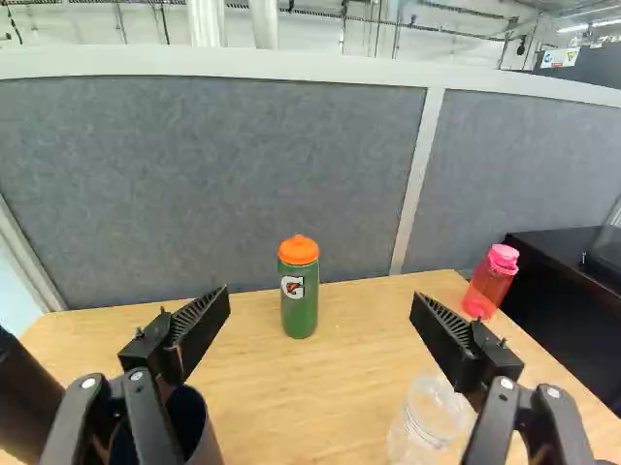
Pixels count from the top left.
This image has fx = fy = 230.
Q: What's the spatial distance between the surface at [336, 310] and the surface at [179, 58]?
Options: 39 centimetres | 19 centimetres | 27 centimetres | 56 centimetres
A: 56 centimetres
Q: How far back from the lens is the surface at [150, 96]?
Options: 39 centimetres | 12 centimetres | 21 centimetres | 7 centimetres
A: 39 centimetres
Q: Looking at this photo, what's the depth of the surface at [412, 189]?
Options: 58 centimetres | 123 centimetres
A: 58 centimetres
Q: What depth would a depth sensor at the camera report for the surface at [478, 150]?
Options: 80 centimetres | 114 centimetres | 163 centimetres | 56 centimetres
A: 56 centimetres
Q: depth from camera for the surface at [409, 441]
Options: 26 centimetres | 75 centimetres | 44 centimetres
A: 26 centimetres
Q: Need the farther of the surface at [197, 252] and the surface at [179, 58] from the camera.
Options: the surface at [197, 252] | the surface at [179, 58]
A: the surface at [197, 252]
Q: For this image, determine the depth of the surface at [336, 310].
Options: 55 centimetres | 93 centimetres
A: 55 centimetres
